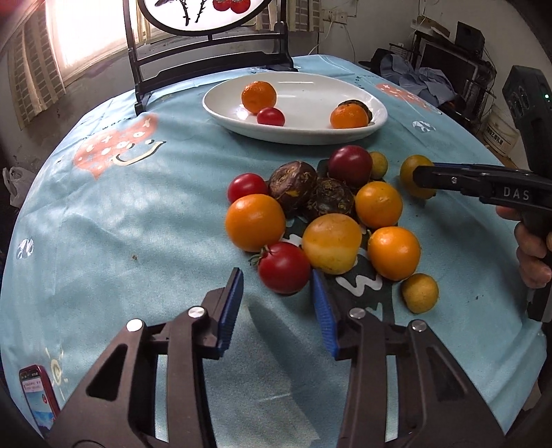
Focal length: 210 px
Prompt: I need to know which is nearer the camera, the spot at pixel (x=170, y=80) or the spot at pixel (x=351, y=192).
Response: the spot at pixel (x=351, y=192)

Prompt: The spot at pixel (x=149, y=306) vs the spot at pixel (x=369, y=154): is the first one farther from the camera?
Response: no

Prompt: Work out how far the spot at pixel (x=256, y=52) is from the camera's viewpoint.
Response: 38.3 cm

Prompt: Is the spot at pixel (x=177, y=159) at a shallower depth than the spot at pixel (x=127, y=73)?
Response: yes

